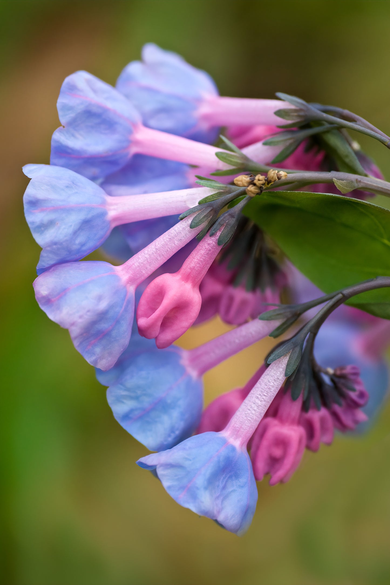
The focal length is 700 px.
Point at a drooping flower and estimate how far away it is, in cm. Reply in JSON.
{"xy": [118, 133], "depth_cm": 8.9}
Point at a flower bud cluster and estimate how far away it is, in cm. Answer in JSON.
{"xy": [259, 181], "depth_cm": 7.9}
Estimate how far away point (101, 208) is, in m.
0.082
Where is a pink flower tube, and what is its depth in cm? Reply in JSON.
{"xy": [175, 296], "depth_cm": 8.0}
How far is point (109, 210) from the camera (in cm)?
8.4
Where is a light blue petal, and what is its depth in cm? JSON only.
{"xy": [209, 479], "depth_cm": 7.8}
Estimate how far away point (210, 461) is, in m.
0.079
